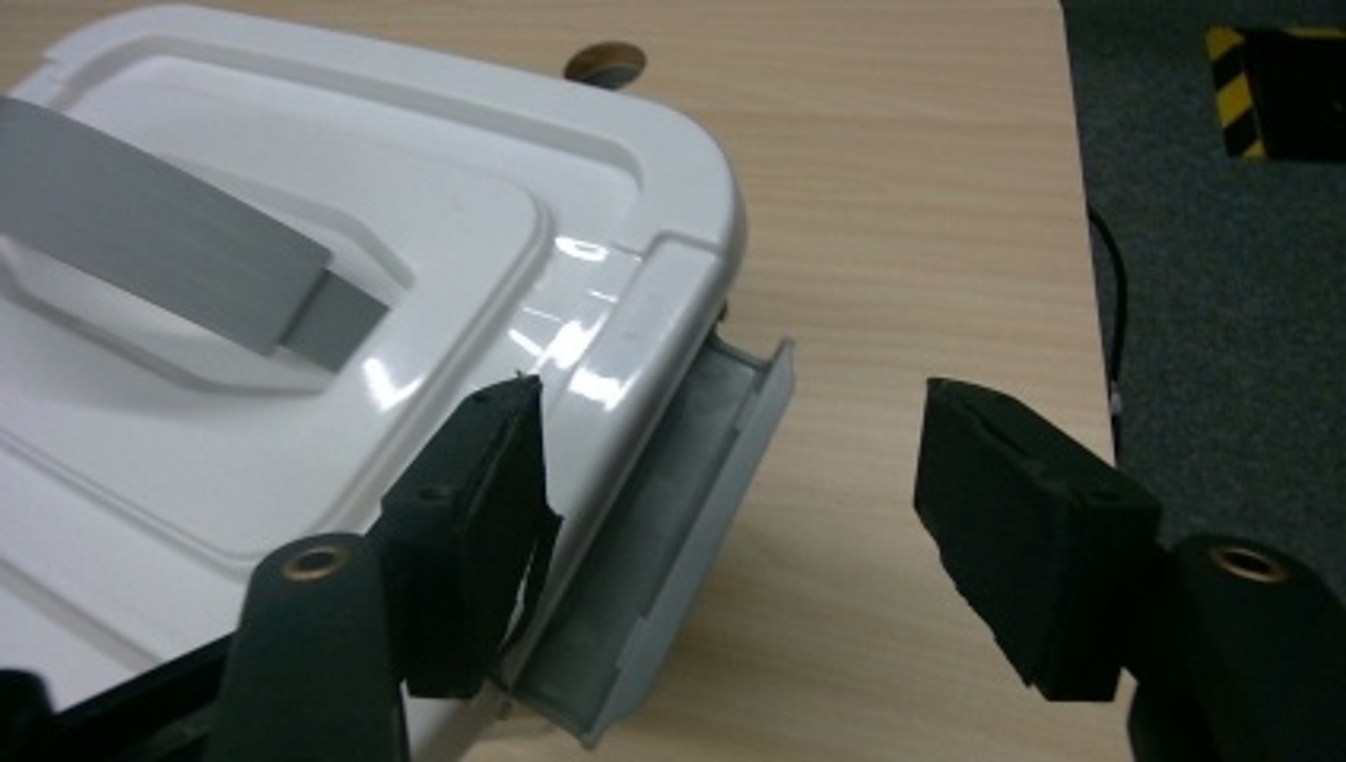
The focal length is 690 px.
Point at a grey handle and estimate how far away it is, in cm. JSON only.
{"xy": [106, 207], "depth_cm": 14.3}
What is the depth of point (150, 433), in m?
0.162
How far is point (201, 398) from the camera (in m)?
0.164
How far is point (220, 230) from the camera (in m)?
0.148
